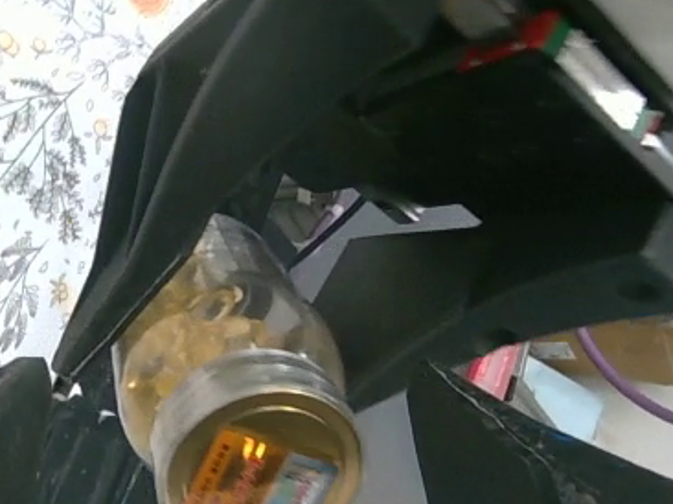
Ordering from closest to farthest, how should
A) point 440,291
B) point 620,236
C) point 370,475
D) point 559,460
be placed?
point 559,460, point 620,236, point 440,291, point 370,475

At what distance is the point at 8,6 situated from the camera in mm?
350

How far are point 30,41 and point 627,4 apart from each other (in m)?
0.321

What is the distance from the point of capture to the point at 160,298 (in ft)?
0.514

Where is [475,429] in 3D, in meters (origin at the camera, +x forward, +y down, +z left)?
(0.110, 0.027, -0.021)

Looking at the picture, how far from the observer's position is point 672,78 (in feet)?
0.429

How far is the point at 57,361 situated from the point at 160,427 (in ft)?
0.168

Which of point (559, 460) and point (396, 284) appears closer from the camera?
point (559, 460)

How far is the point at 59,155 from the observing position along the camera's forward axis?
1.222 feet

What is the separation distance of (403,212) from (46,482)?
0.268m

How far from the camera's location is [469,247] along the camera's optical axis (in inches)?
6.75

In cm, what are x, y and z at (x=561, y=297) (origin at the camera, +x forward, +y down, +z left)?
(15.1, 0.9, -4.4)

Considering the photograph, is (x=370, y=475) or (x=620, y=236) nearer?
(x=620, y=236)

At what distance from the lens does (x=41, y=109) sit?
0.364 m

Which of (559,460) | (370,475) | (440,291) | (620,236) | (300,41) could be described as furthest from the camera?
(370,475)

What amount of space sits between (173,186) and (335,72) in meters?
0.041

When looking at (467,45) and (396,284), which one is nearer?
(467,45)

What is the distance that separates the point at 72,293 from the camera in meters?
0.376

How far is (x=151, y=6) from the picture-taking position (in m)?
0.430

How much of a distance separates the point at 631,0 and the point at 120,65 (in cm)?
34.1

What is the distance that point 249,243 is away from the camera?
7.09 inches

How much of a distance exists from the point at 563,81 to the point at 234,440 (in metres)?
0.081

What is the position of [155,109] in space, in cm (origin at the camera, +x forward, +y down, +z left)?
(16.3, -3.3, 4.1)
